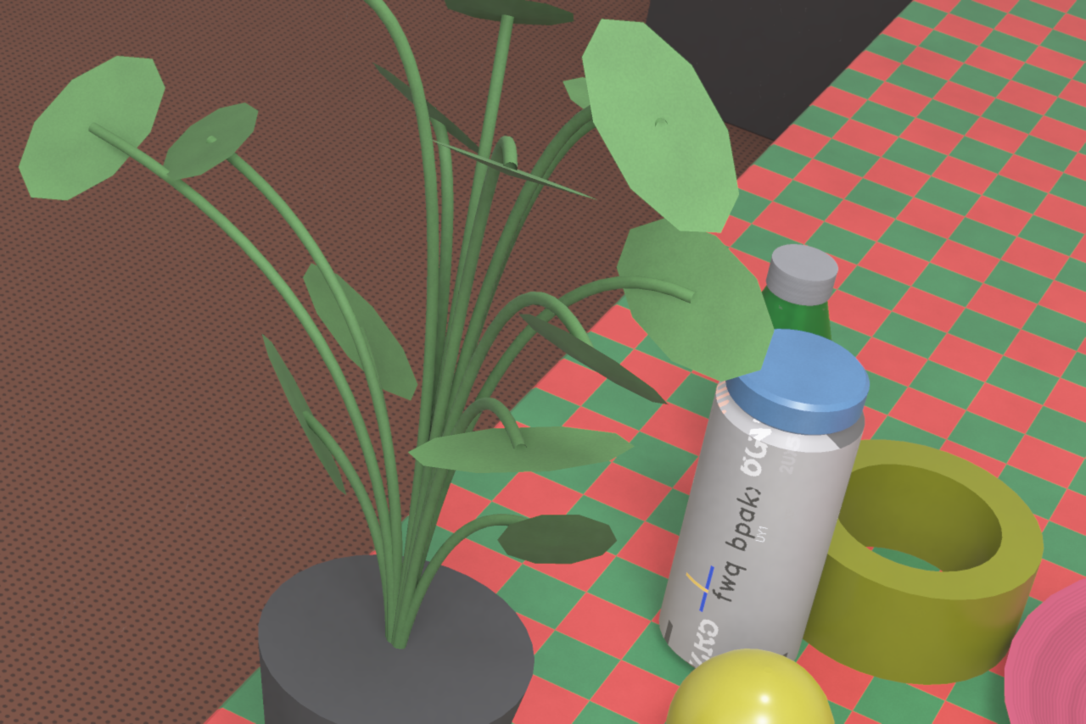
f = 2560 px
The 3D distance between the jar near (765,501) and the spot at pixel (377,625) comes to 17.9 cm.
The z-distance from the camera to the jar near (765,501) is 102.6 cm.
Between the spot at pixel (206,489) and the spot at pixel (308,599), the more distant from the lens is the spot at pixel (206,489).
